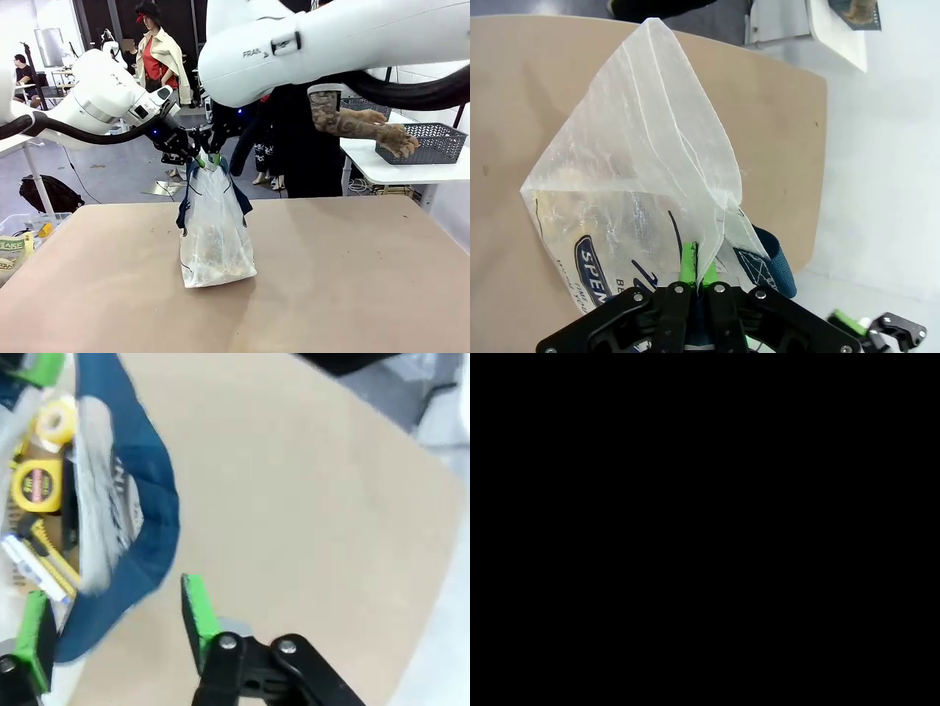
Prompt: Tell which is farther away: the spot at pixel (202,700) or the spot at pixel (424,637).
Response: the spot at pixel (424,637)

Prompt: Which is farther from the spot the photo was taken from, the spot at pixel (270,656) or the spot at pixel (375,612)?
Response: the spot at pixel (375,612)

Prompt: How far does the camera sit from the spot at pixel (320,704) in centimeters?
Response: 8.1cm

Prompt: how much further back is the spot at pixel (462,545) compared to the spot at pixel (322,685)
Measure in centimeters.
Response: 36.8cm

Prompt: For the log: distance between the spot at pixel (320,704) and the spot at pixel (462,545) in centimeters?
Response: 48.8cm

